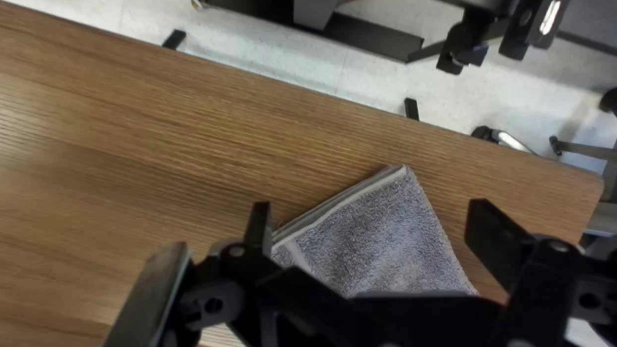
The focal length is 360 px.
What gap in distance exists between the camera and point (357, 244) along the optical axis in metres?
0.342

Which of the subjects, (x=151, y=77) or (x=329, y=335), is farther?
(x=151, y=77)

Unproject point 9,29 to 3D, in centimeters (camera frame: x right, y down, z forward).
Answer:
(-24.8, -12.0, 30.4)

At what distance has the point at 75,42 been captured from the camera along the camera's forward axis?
0.307 meters

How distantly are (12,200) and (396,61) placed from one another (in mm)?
858

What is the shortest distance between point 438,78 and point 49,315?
963 mm

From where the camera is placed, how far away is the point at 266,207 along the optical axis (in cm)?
14.9

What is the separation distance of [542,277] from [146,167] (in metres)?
0.315

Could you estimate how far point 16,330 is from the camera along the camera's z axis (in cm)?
35.6

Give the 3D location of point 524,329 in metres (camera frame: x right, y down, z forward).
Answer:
(0.044, 0.032, 0.073)

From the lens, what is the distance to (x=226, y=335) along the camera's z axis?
1.169 feet

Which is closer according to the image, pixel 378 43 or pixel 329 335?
pixel 329 335

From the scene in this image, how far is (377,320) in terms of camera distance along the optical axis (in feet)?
0.252

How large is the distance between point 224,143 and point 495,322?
281 mm

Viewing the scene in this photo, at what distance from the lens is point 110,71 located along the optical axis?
31.2cm

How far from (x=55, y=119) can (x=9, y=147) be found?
0.162 ft

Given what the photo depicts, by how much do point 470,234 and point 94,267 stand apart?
33.8 cm

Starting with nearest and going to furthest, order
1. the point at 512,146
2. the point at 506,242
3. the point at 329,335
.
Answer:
the point at 329,335 → the point at 506,242 → the point at 512,146

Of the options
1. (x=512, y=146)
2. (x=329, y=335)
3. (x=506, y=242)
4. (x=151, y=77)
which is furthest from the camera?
(x=512, y=146)

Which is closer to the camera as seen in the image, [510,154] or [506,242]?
[506,242]

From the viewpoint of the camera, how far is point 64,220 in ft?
1.102

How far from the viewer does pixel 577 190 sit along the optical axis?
0.344 meters

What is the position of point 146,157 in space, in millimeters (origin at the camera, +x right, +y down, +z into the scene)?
(-145, -15, 327)
